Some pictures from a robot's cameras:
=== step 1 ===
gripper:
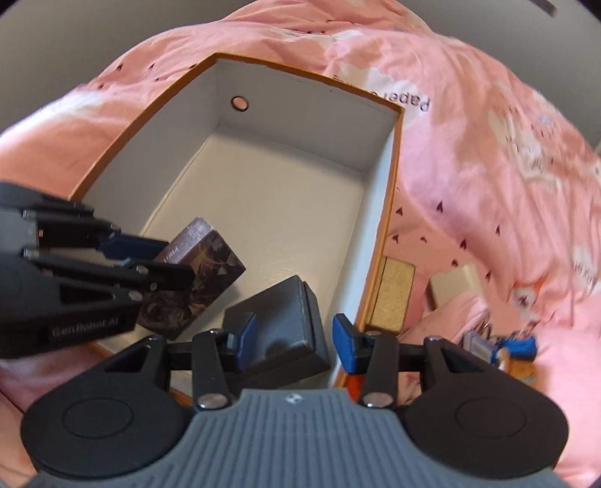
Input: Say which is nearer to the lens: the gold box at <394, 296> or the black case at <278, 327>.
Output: The black case
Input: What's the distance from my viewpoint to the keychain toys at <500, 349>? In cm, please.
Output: About 19.5 cm
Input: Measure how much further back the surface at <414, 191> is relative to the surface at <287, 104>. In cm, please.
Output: About 7.8 cm
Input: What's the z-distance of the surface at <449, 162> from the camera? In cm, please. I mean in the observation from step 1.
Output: About 34.0 cm
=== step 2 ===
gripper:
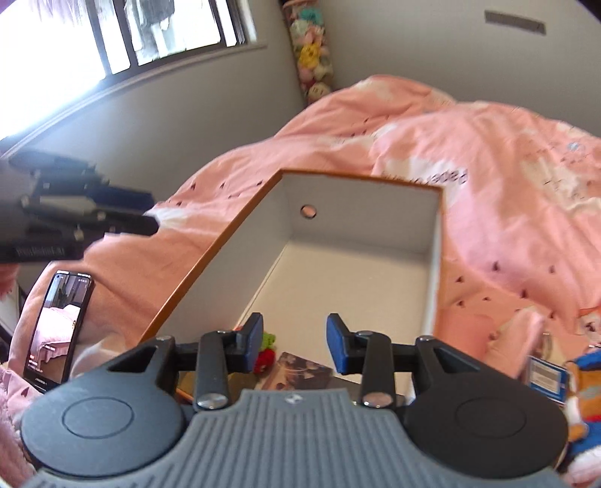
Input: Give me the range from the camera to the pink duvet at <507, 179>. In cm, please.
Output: About 40.0 cm
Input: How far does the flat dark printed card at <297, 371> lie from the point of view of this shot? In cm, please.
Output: About 26.9 cm
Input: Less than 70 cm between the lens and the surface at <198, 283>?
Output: Yep
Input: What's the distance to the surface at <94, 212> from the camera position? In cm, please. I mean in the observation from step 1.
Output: About 18.7 cm
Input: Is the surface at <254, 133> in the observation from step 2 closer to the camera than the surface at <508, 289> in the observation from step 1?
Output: Nope
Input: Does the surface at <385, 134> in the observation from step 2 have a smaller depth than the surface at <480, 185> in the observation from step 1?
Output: Nope
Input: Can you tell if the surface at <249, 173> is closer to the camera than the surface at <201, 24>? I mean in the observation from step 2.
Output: Yep
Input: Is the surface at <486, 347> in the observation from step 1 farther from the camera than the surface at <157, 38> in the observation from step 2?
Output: Nope
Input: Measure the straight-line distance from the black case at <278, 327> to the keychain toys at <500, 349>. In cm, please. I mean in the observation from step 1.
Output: About 20.2 cm
